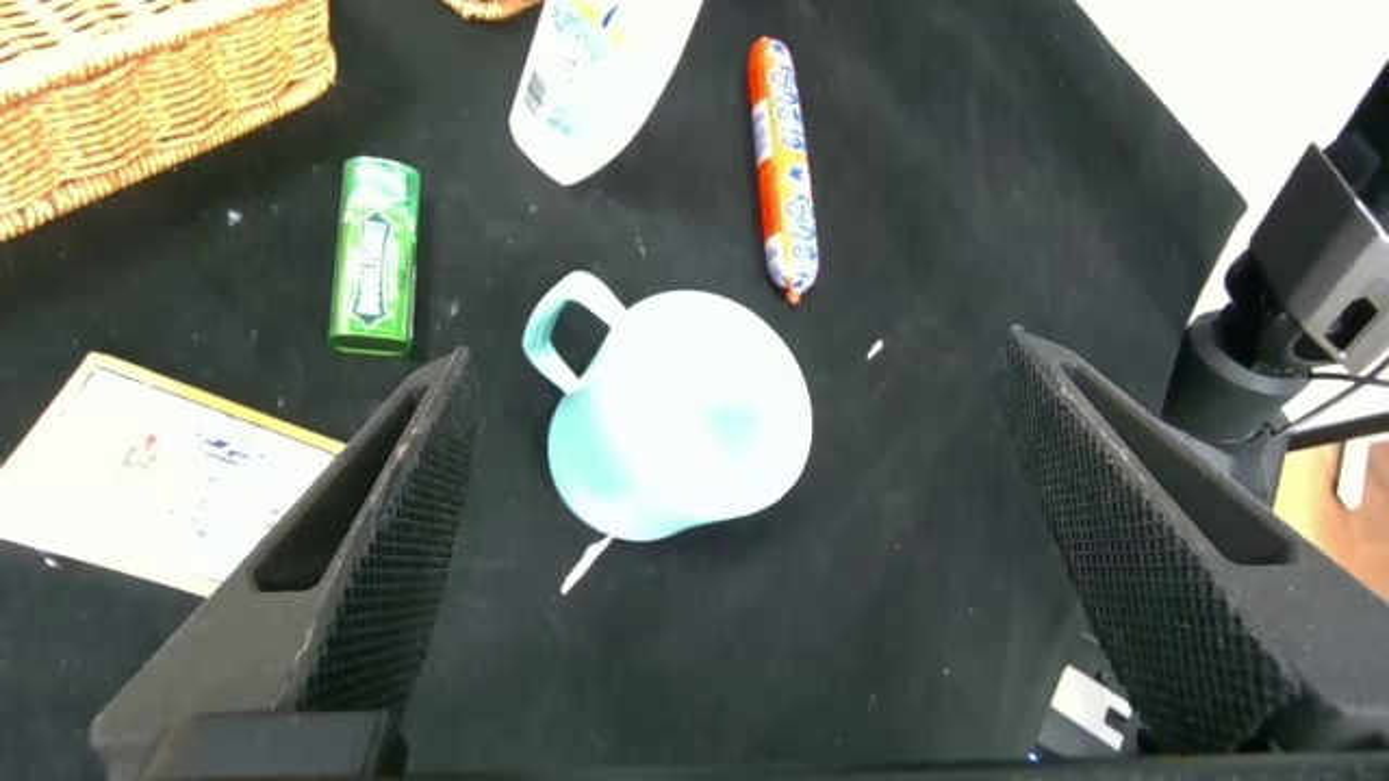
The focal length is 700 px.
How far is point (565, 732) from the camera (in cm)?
26.0
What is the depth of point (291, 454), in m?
0.245
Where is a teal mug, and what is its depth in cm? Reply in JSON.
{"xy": [676, 434], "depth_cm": 22.4}
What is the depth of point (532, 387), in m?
0.304
